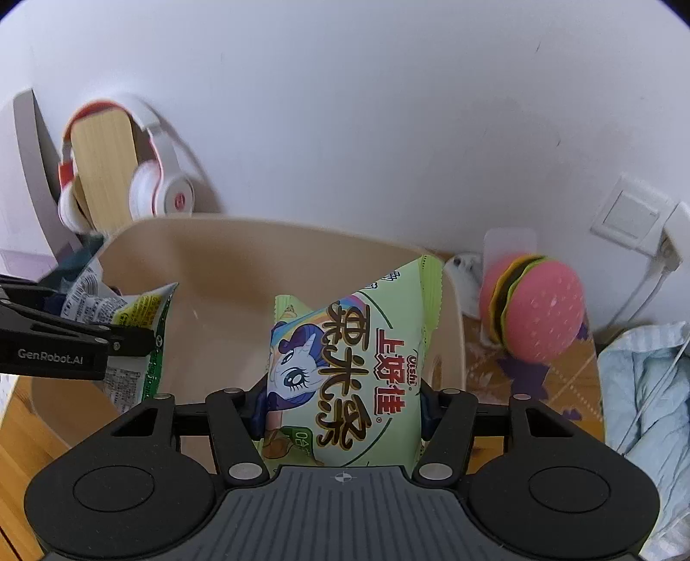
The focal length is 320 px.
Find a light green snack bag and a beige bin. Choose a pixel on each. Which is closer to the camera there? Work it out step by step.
Light green snack bag: at (346, 365), depth: about 9.8 cm
Beige bin: at (180, 252), depth: about 27.6 cm
Depths: 9.8 < 27.6
Closer to the camera: light green snack bag
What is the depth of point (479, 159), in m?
0.257
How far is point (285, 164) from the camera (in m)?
0.298
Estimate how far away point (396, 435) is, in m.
0.092
